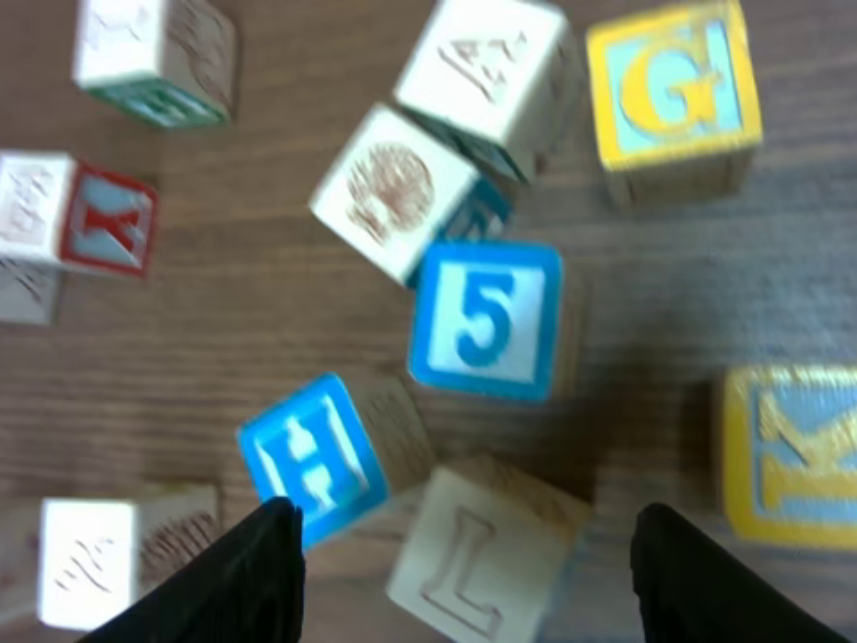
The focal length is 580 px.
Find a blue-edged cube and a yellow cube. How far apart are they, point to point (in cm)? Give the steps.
Blue-edged cube: pixel (497, 331), depth ≈ 11.4 cm
Yellow cube: pixel (672, 68), depth ≈ 11.1 cm
Difference across the image ≈ 6.1 cm
Depth difference = 11.4 - 11.1 = 0.3 cm
Distance = sqrt(difference across the image^2 + depth difference^2) = sqrt(6.1^2 + 0.3^2) = 6.1 cm
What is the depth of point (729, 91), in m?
0.11
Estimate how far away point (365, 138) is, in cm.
12.8
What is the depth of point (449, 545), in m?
0.11
